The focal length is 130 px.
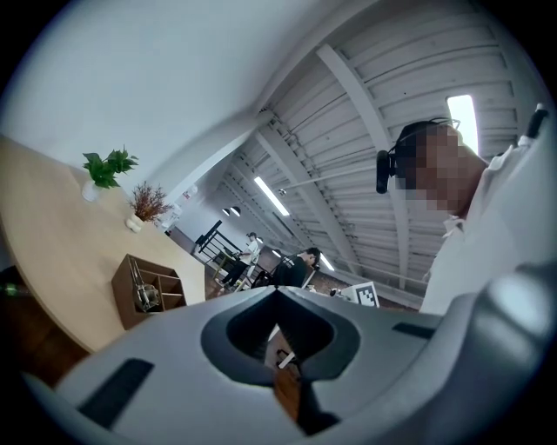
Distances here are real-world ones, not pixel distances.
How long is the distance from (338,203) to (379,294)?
3506mm

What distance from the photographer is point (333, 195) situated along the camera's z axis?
8.357 feet

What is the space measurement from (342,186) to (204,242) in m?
3.935

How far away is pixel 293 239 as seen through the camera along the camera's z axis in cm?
473.2

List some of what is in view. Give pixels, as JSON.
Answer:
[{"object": "box", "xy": [147, 289]}]

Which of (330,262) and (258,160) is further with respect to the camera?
(330,262)

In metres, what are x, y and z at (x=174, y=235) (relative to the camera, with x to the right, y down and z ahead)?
(-2.908, 0.373, 3.172)

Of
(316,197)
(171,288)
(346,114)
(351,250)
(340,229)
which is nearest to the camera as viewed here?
(171,288)

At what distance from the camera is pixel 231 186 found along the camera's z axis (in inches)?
175.69

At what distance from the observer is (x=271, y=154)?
2.176 m

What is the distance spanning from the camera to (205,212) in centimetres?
427.7

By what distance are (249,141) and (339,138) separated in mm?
2099

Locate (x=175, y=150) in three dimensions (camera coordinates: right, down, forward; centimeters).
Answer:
(-107.1, -74.9, 108.2)

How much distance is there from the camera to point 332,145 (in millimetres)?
1728

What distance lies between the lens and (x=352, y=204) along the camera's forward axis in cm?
237.3

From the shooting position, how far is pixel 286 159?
7.256 ft

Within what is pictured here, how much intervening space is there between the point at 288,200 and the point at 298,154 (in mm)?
1706

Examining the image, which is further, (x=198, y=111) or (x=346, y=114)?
(x=346, y=114)
